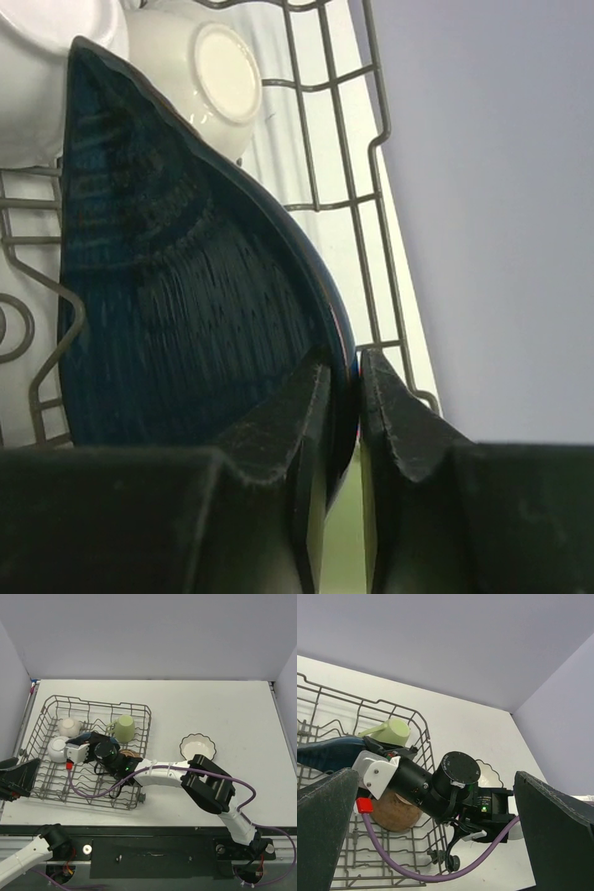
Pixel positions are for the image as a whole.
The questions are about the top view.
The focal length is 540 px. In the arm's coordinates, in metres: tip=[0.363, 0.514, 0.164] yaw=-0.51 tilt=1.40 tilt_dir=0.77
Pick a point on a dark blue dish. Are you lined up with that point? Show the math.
Dark blue dish: at (182, 297)
Spot straight below the gripper: (199, 382)
Gap right in the picture ≈ -0.010 m
Gap up in the picture ≈ 0.028 m
Picture right, in the arm's axes = (cos(yaw), sin(yaw)) = (cos(-0.51), sin(-0.51)) = (0.873, -0.488)
Picture up, in the arm's axes = (-sin(yaw), cos(yaw)) = (0.488, 0.873)
Move = gap right × picture right + gap up × picture up = -0.010 × (0.873, -0.488) + 0.028 × (0.488, 0.873) = (0.005, 0.029) m
Goal = tip + move = (0.363, 0.514) + (0.005, 0.029) = (0.368, 0.543) m
Length of the move = √(0.005² + 0.029²) = 0.029 m
Lined up (within 0.02 m)? 0.029 ≥ 0.02, so no
